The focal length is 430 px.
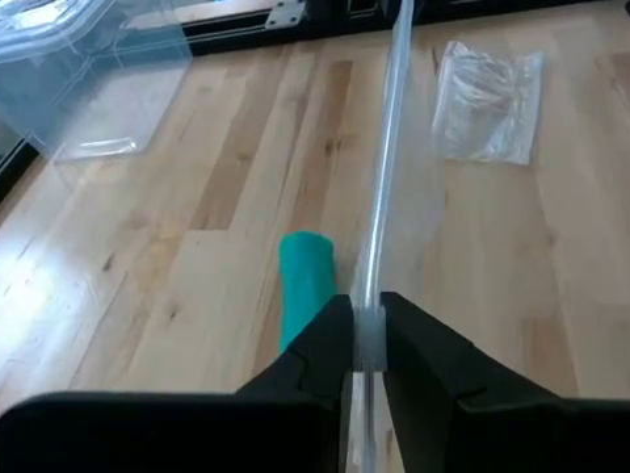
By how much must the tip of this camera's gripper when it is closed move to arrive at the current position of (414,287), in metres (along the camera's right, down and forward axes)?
(0.063, 0.018, 0.208)

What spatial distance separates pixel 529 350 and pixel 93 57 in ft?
1.60

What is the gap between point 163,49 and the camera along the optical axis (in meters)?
0.56

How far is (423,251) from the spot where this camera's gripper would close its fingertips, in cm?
23.8

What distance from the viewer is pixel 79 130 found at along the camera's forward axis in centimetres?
50.0

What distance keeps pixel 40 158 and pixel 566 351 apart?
621 millimetres

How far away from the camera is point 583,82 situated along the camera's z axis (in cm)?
41.0

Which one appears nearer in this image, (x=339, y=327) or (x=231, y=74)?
(x=339, y=327)

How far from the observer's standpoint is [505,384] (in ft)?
0.20

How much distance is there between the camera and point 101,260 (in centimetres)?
41.3

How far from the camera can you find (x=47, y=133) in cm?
49.6

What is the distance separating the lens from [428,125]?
0.42m

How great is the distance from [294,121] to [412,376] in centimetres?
43.4

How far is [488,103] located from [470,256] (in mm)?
181

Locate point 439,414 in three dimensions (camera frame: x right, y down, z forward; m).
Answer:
(0.019, 0.027, 0.063)

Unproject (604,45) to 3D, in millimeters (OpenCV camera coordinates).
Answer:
(303, -199, 436)

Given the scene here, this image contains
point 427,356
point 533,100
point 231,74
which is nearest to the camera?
point 427,356

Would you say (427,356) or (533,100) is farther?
(533,100)

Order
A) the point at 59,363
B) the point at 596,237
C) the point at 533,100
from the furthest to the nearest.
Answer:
the point at 533,100, the point at 59,363, the point at 596,237

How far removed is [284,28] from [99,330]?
0.45 metres

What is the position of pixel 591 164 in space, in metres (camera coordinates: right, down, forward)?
(0.230, -0.060, 0.347)

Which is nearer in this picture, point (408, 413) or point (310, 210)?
point (408, 413)

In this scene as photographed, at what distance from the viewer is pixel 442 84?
0.44 metres

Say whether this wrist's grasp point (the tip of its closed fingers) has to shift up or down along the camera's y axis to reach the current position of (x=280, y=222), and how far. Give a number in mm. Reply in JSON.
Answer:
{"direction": "up", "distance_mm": 32}

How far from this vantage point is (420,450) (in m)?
0.07

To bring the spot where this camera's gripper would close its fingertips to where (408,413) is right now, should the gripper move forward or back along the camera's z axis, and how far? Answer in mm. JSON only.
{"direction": "back", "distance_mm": 31}

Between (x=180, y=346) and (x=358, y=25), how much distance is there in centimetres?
46.0
